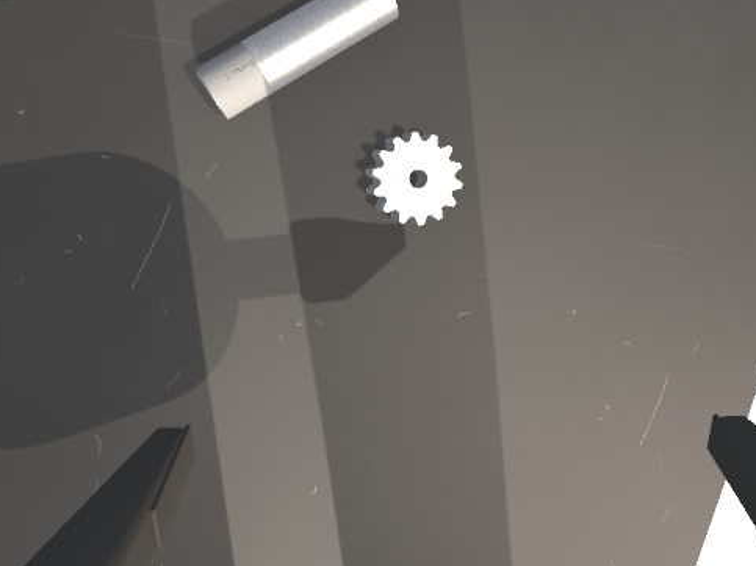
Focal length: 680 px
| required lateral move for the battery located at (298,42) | left |
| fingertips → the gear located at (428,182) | 111 millimetres |
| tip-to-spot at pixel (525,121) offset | right by 37 millimetres, then up by 26 millimetres, then forward by 137 millimetres |
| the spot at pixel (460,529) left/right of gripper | right |
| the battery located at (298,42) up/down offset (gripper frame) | up by 59 millimetres |
